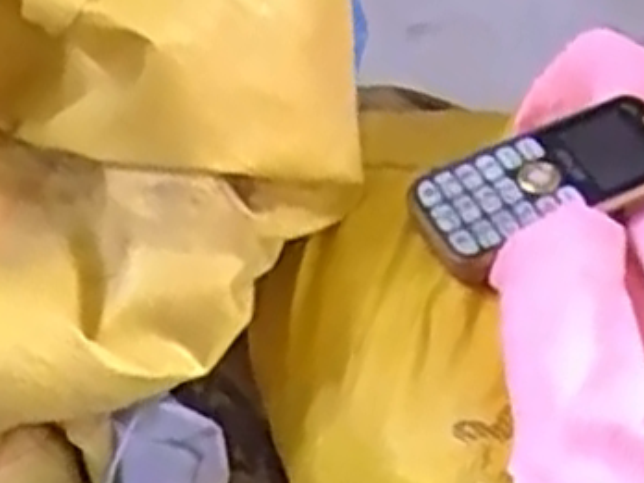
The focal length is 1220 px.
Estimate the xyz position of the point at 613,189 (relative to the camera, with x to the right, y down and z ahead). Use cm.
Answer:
(12.9, -2.3, 53.0)

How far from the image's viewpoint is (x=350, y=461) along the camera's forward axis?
520 millimetres

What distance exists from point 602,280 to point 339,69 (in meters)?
0.15

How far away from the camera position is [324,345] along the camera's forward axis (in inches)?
21.59

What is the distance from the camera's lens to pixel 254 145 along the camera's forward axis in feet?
1.62

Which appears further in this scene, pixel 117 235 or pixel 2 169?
pixel 2 169

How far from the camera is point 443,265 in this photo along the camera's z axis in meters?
0.53

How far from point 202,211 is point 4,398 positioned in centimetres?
10.2

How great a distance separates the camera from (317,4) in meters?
0.52

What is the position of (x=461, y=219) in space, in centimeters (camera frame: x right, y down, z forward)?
(6.1, -1.0, 52.9)

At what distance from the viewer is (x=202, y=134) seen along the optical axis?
489 millimetres

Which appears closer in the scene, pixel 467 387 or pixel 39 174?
pixel 467 387

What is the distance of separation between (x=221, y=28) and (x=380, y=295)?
13.7cm

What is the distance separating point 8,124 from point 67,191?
0.06m

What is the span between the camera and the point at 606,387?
18.30 inches

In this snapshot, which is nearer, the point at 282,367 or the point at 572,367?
the point at 572,367

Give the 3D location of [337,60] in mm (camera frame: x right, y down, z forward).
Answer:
(7, -79, 536)

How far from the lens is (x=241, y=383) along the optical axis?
585mm

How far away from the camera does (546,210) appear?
521mm

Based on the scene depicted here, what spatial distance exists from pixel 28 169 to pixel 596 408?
0.917 feet

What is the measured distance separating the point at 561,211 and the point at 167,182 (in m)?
0.17
